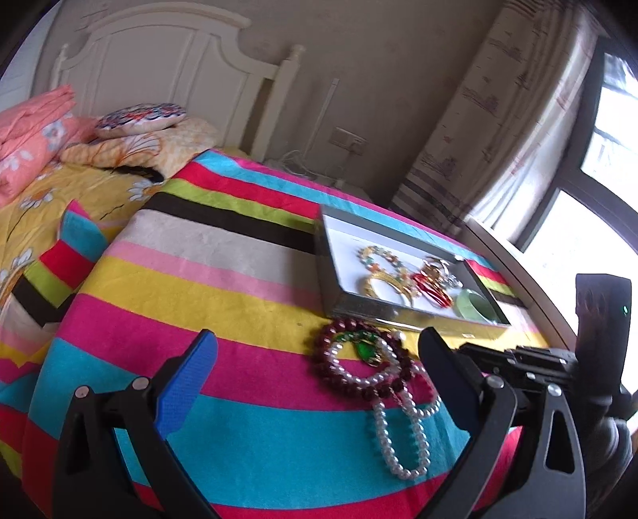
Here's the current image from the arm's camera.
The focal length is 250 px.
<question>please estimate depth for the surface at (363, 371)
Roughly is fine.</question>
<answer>about 18 centimetres</answer>
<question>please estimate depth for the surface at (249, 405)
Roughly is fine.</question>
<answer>about 12 centimetres</answer>
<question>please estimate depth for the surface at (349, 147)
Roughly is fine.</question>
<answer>about 109 centimetres</answer>
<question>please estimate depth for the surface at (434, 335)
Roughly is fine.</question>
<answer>about 10 centimetres</answer>
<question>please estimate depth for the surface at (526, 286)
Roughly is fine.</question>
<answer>about 50 centimetres</answer>
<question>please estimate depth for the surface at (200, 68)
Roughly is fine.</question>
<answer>about 73 centimetres</answer>
